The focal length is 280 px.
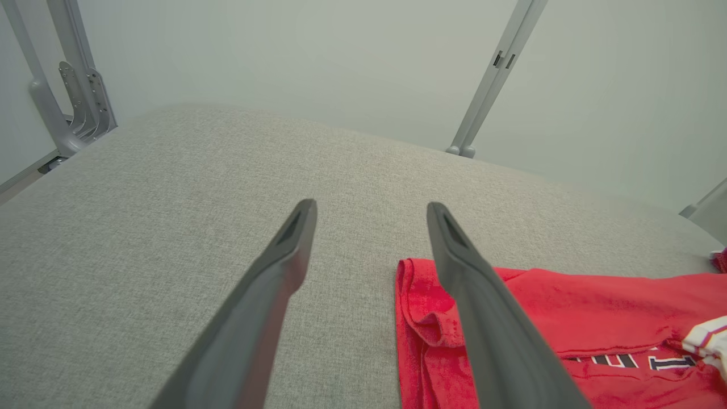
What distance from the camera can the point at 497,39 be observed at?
2.064 ft

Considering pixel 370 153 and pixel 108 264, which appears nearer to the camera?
pixel 108 264

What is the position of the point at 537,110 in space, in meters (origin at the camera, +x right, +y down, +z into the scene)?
(0.461, -0.222, 0.734)

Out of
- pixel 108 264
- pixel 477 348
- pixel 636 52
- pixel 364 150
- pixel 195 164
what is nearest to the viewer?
pixel 477 348

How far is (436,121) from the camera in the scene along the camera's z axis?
745mm

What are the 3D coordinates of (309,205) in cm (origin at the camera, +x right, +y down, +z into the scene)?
(-1.9, 0.4, 9.6)

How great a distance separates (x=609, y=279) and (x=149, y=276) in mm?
406

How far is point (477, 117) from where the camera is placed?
74.1cm

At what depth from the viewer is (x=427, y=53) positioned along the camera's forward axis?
2.117ft

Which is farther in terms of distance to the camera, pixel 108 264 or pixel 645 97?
pixel 645 97

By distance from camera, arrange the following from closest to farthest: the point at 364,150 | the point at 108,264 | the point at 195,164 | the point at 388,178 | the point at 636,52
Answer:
the point at 108,264, the point at 195,164, the point at 388,178, the point at 364,150, the point at 636,52

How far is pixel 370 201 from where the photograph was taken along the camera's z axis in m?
0.31

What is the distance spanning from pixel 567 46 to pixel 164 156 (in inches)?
32.89

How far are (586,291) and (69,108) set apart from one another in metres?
1.07

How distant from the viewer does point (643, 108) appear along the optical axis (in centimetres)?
72.1

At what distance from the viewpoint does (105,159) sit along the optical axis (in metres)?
0.29

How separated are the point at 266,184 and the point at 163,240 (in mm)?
106

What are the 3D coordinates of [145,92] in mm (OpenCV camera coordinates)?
(-563, -259, 691)

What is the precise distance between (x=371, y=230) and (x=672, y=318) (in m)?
0.31

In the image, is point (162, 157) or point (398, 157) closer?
point (162, 157)

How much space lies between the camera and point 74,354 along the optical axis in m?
0.16

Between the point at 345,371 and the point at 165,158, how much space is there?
0.933ft

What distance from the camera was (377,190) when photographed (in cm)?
32.7
